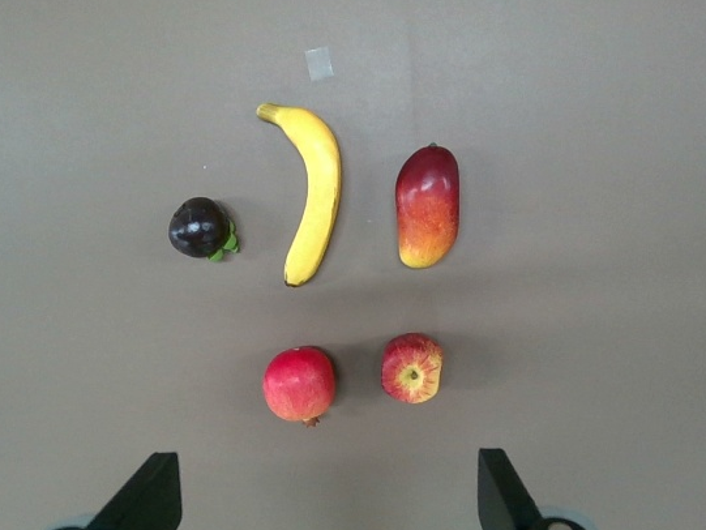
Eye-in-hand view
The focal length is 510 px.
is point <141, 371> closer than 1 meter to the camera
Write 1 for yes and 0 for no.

1

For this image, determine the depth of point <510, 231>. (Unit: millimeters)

531

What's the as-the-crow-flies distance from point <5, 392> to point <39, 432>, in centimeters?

6.5

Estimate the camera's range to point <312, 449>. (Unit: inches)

23.9

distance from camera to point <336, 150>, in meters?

0.510

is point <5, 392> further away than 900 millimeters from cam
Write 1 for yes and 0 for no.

0

